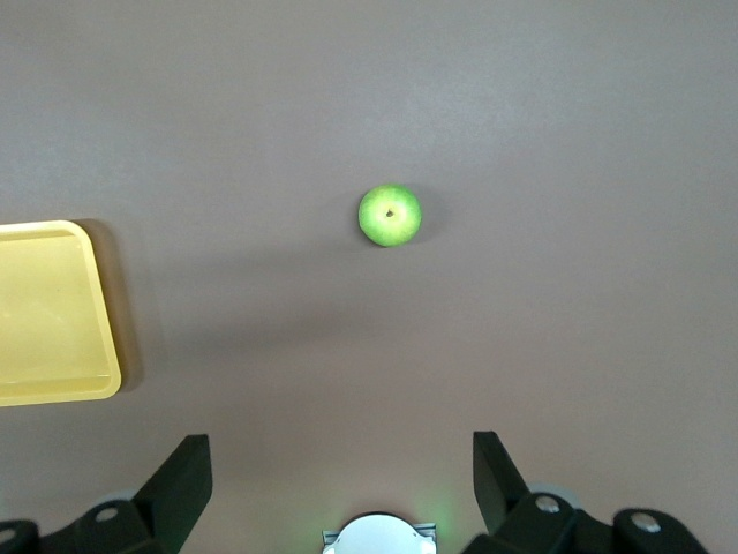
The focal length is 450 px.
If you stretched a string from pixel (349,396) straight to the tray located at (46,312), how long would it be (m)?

0.467 meters

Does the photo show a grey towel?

no

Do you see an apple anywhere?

yes

